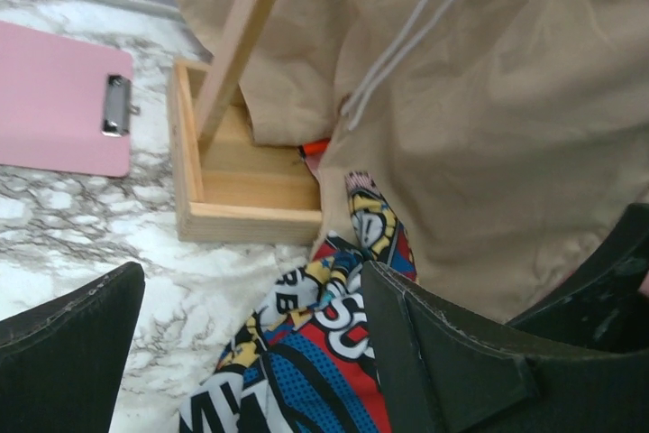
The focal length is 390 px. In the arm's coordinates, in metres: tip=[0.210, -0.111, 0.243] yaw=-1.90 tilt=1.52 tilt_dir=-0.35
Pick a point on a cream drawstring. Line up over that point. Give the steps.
Cream drawstring: at (379, 71)
Where the gripper would land: (149, 399)
Gap right in the picture ≈ 0.156 m
Gap up in the picture ≈ 0.304 m
Picture right, in the arm's axes = (cos(yaw), sin(yaw)) = (cos(-1.90), sin(-1.90)) = (-0.323, -0.946)
Picture up, in the arm's axes = (-sin(yaw), cos(yaw)) = (0.946, -0.323)
Move = gap right * picture right + gap up * picture up = 0.156 * (-0.323, -0.946) + 0.304 * (0.946, -0.323) = (0.237, -0.246) m
New position = tip + move = (0.210, -0.111) + (0.237, -0.246) = (0.447, -0.357) m
Length of the move = sqrt(0.237^2 + (-0.246)^2) = 0.342 m
Lined up before moving (within 0.02 m)? 0.342 >= 0.02, so no
